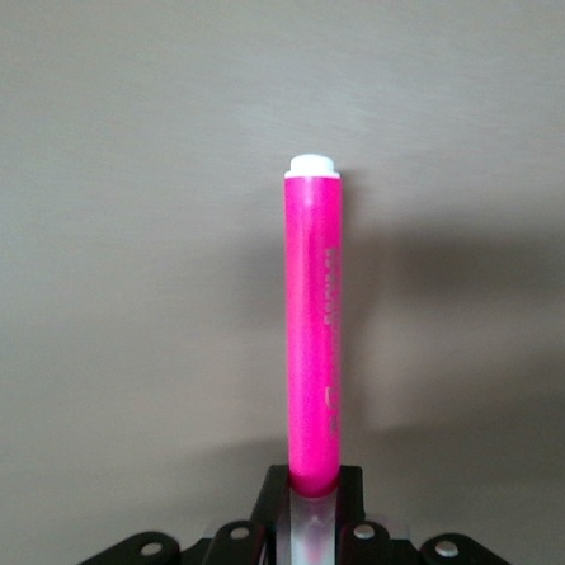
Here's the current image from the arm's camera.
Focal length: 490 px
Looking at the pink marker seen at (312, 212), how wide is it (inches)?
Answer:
0.6 in
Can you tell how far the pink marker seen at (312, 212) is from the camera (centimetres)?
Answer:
13.1 cm
